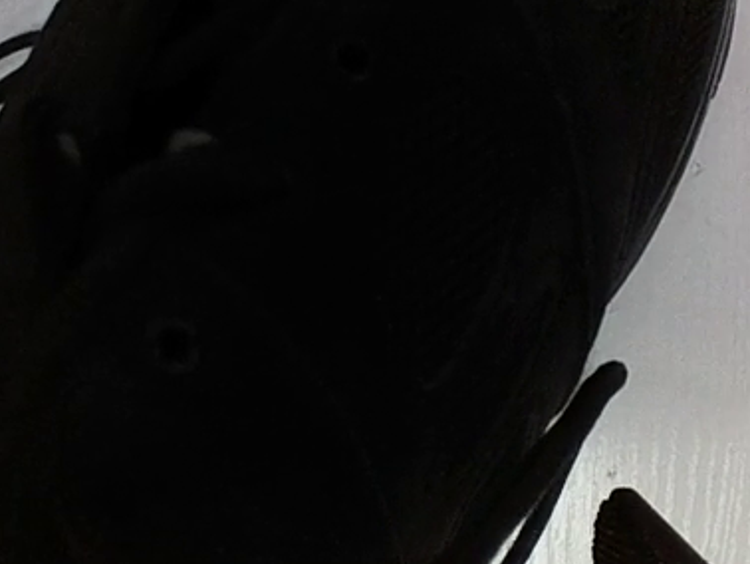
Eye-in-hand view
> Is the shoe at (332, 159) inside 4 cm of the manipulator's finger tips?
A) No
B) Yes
A)
